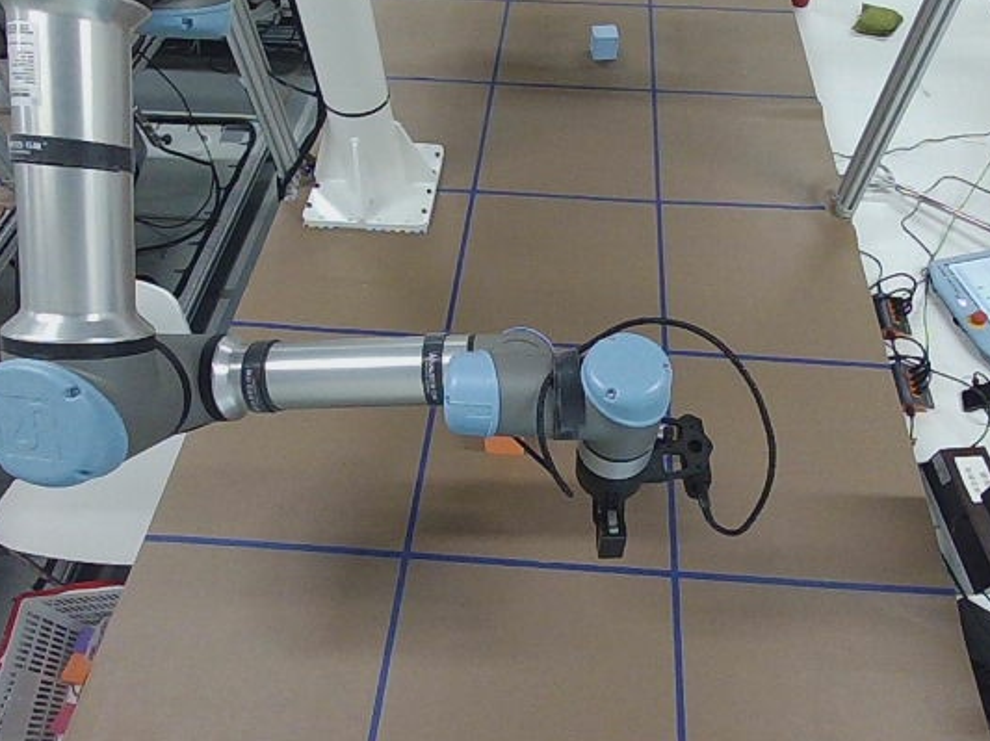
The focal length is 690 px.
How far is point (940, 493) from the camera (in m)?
1.161
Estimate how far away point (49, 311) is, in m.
0.567
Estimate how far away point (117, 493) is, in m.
1.501
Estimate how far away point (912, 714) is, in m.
0.899
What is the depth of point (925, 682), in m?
0.918
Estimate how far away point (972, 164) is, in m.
1.696
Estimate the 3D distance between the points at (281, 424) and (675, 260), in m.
0.797
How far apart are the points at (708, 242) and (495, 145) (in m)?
0.540
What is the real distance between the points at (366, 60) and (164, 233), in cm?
158.6
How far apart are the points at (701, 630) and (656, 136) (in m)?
1.100
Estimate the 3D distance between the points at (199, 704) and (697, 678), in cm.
66.4
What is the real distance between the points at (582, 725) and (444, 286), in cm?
79.0
